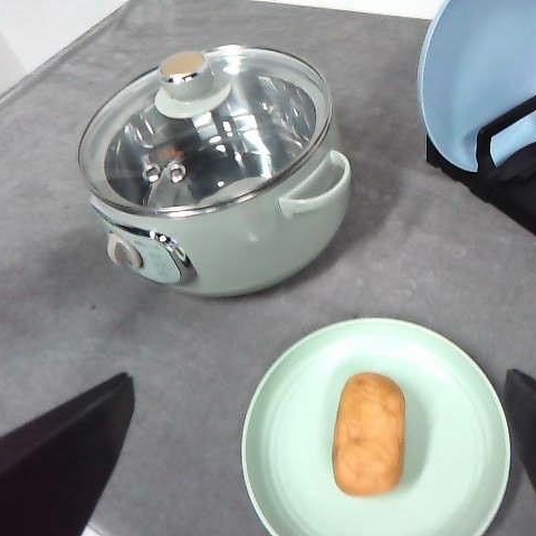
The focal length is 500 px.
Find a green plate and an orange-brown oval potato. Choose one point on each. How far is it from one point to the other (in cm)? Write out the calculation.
Green plate: pixel (449, 491), depth ≈ 36.8 cm
Orange-brown oval potato: pixel (367, 457), depth ≈ 34.3 cm
Difference in the image plane ≈ 7.0 cm
Depth difference = 36.8 − 34.3 = 2.5 cm
Straight-line distance = √(difference in the image plane² + depth difference²) = √(7.0² + 2.5²) = 7.4 cm
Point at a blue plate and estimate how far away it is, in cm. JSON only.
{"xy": [494, 53], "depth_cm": 51.9}
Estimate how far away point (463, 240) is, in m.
0.512
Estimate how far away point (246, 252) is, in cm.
44.0
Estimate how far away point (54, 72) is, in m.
0.860
